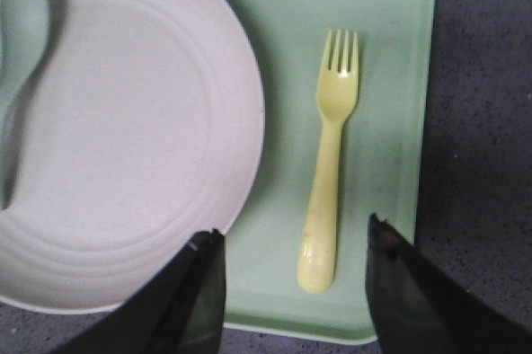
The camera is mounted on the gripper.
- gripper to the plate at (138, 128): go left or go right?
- Left.
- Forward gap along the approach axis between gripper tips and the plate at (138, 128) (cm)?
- Approx. 16.5cm.
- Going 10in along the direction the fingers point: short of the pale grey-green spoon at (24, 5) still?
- Nope.
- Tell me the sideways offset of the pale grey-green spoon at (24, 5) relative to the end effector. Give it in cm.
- Left 16.3cm.
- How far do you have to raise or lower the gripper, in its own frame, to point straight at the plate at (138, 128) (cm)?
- Down 2.0cm.
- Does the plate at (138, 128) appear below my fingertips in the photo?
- Nope.
